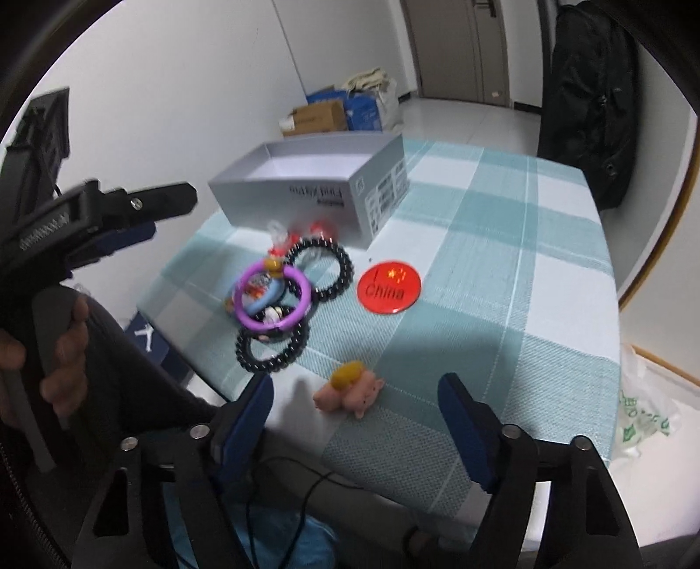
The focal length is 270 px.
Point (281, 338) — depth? Roughly 6.8 inches from the viewpoint.
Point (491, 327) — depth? Roughly 5.7 inches from the viewpoint.
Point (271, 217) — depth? Roughly 9.1 inches from the viewpoint.
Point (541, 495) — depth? Roughly 3.3 inches from the viewpoint.
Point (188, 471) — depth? Roughly 2.0 inches from the viewpoint.
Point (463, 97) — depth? Roughly 68.1 inches from the viewpoint.
